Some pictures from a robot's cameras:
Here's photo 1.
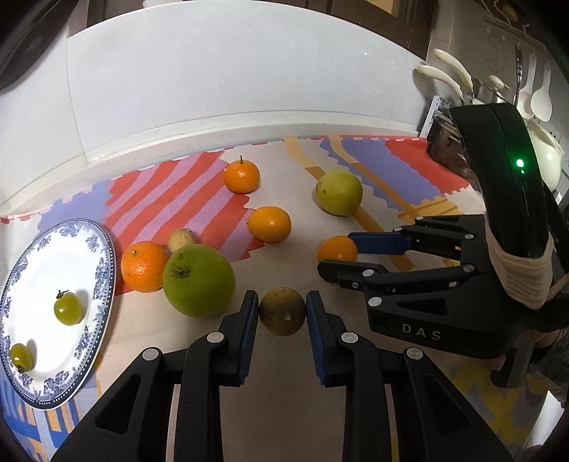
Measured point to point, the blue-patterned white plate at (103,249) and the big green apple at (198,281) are 13 cm apart.
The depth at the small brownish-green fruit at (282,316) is 11 cm.
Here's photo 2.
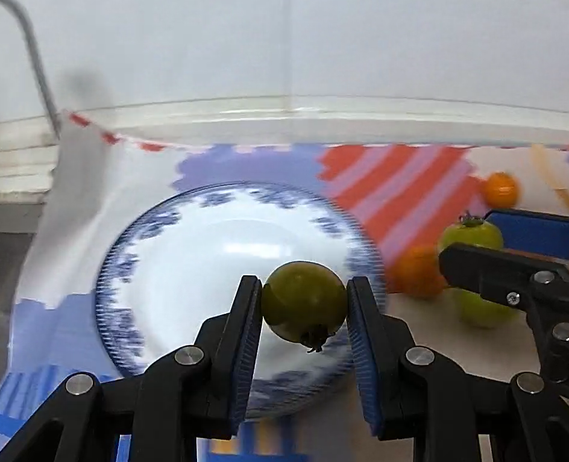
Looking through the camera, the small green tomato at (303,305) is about 11 cm away.
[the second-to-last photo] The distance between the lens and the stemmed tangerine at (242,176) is 23 cm.
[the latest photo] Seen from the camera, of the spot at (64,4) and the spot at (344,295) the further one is the spot at (64,4).
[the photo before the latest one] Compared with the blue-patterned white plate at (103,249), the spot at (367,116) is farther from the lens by 22 cm.
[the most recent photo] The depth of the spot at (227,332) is 10 cm.
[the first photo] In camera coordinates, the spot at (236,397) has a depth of 11 cm.
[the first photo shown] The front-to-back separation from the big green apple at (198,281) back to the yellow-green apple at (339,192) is 9 cm.
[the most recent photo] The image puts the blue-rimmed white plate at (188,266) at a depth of 29 cm.
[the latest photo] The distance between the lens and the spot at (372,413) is 8 cm.
